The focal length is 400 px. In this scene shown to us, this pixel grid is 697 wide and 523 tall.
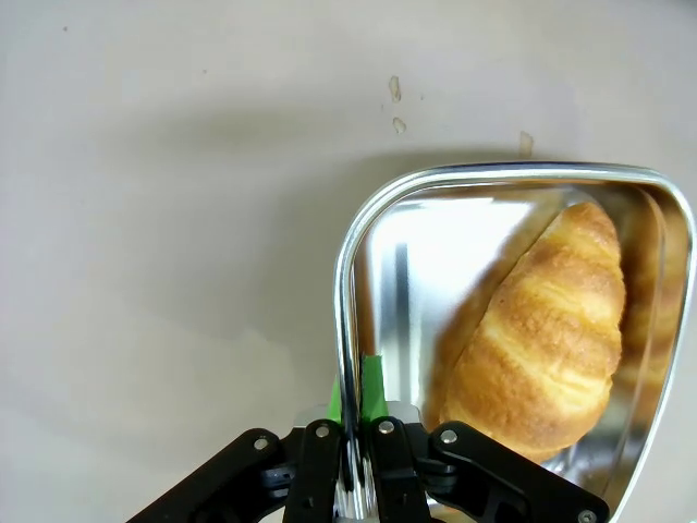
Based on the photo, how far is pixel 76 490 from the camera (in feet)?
0.549

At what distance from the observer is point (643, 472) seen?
20.6 cm

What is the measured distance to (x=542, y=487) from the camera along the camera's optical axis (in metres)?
0.075

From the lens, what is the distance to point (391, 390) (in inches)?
6.07

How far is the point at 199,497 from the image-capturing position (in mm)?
77

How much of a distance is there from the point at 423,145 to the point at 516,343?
3.10 inches

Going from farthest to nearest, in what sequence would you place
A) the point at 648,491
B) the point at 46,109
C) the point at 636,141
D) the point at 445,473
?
the point at 648,491 > the point at 636,141 > the point at 46,109 > the point at 445,473

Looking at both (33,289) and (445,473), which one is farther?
(33,289)

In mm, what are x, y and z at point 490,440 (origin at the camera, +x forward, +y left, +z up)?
(93, -37, -46)

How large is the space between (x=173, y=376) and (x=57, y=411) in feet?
0.261

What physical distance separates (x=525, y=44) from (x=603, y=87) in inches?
1.76

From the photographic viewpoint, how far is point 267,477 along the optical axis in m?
0.092

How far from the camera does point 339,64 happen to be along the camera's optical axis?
5.14 inches

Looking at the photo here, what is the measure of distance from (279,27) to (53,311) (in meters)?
0.153

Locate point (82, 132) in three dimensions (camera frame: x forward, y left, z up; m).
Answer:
(0.127, 0.106, 0.054)

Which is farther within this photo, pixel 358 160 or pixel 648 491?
pixel 648 491

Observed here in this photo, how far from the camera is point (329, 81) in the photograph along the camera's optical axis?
132mm

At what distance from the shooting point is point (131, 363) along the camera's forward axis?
0.151 m

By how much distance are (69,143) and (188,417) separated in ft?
0.424

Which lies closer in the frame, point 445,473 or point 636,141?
point 445,473

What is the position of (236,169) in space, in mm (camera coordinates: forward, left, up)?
(136, 40, 35)

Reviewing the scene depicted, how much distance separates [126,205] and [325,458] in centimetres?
11.6

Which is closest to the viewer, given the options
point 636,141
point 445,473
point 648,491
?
point 445,473
